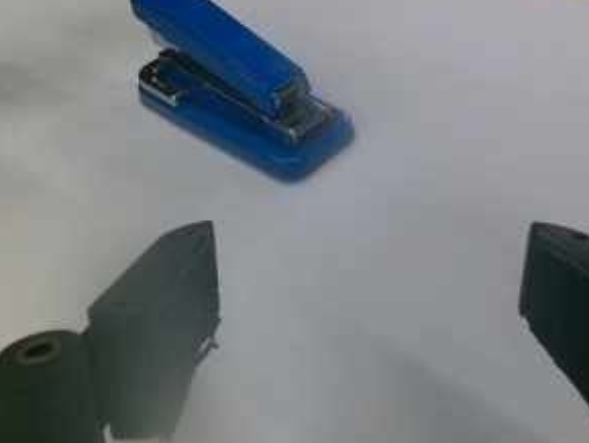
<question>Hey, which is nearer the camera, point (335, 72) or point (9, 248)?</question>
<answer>It's point (9, 248).</answer>
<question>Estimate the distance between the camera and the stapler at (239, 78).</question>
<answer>Maybe 0.206 m.</answer>
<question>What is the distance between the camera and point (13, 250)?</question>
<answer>0.204 m.</answer>
